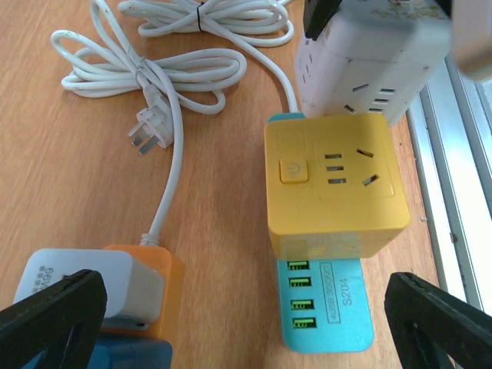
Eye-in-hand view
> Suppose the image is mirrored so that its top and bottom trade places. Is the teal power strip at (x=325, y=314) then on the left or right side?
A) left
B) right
B
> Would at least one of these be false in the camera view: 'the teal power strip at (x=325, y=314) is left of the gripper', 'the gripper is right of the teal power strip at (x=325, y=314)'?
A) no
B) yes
B
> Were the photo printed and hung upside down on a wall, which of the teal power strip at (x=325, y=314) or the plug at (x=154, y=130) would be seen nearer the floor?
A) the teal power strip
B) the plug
B
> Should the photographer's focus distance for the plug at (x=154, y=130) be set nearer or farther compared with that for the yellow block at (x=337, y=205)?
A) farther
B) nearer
A
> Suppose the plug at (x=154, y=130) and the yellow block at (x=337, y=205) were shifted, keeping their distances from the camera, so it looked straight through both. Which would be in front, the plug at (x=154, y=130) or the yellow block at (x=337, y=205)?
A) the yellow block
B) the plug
A
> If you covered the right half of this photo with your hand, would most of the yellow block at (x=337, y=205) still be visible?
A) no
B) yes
A
